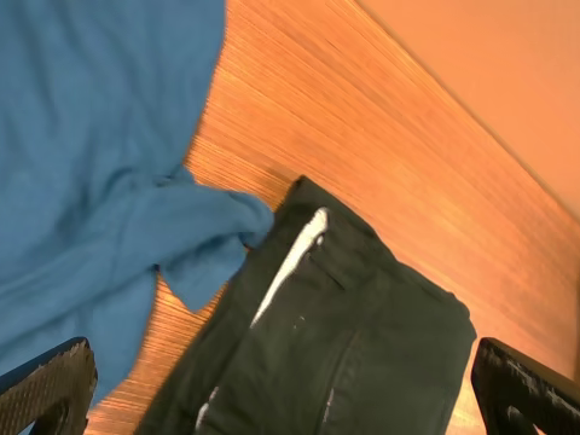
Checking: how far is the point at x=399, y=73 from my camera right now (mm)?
Close to 472 millimetres.
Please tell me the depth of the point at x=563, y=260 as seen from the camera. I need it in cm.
Estimated at 63.6 centimetres.
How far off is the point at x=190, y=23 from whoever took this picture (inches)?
Depth: 12.7 inches.
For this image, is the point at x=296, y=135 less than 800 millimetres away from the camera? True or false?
true
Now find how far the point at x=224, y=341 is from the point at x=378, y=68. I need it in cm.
Close to 34.4 centimetres.
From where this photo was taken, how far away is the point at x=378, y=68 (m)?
Roughly 0.453 metres.
